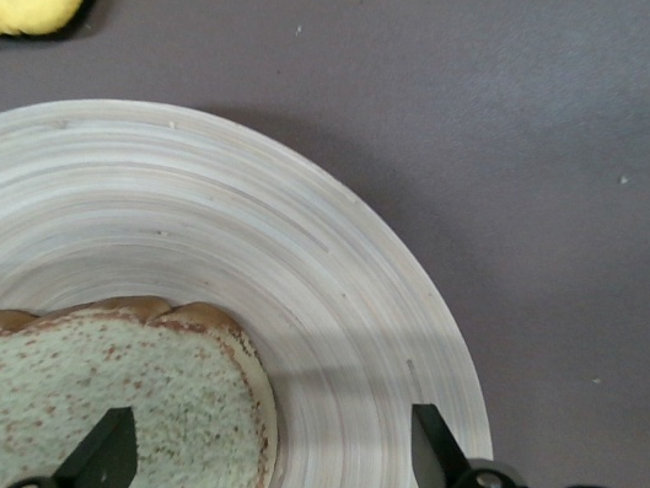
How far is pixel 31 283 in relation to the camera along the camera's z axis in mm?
203

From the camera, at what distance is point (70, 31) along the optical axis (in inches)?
7.89

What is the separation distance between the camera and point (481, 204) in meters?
0.203

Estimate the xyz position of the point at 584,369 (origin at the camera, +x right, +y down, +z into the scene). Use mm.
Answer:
(113, 55, 212)

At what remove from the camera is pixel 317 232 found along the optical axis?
0.581 feet

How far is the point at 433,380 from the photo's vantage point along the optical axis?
18.3cm

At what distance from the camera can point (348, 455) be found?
0.204m

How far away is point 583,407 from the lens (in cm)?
21.4

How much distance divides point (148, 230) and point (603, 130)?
190 mm

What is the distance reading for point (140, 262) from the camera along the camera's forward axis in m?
0.200

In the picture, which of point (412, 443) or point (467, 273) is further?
point (467, 273)

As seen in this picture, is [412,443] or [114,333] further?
[114,333]

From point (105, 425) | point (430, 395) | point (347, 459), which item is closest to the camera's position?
point (105, 425)

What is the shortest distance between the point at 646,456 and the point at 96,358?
0.797 ft

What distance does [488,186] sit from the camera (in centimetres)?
20.2

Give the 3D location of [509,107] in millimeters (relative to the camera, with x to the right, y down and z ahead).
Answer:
(75, -56, 196)

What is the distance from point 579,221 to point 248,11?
0.164 m

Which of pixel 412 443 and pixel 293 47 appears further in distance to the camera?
pixel 293 47

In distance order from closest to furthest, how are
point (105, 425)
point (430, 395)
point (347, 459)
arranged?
point (105, 425) → point (430, 395) → point (347, 459)

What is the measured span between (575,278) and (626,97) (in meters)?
0.075

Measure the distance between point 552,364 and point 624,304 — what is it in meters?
0.039

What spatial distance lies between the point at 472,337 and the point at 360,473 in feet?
0.251

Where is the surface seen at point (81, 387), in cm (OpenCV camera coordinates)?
(-10.2, 6.0, 19.4)
